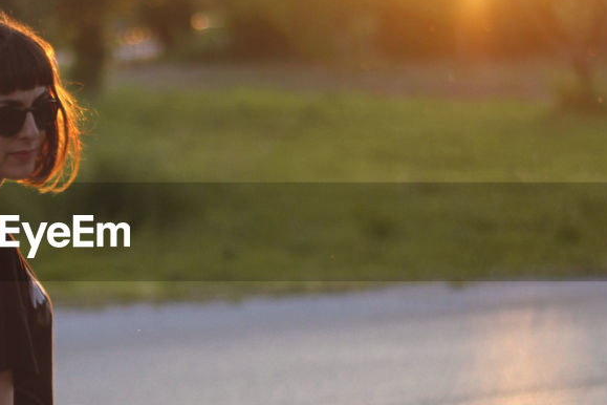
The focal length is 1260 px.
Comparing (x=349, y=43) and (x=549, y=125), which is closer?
(x=549, y=125)

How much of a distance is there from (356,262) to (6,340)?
10.3 meters

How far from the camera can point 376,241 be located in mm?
13372

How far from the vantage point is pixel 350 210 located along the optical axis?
14.9m

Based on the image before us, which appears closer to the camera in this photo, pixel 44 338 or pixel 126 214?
pixel 44 338

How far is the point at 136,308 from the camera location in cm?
974

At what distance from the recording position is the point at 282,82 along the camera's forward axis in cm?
3368

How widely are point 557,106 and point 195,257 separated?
12097mm

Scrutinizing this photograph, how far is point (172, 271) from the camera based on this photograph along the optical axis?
11574 mm

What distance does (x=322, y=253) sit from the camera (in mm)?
12828

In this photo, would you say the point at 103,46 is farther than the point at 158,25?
No

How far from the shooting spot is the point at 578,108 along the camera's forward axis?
2222 cm

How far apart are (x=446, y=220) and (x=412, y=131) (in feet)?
28.5

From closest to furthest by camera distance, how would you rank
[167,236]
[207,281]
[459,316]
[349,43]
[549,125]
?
[459,316] → [207,281] → [167,236] → [549,125] → [349,43]

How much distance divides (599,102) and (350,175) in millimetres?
6305

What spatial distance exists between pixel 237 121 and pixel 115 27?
5675mm

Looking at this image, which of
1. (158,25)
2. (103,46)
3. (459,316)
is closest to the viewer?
(459,316)

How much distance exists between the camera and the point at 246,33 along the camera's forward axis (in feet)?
133

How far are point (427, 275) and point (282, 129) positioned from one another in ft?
42.8

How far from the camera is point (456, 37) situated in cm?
3184

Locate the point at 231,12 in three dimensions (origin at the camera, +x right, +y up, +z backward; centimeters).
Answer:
(-231, 607, -4035)

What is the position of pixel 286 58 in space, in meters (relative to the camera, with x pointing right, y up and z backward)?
(-0.54, 4.54, -40.07)

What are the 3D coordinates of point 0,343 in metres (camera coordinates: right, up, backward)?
(-0.47, -0.22, -1.94)
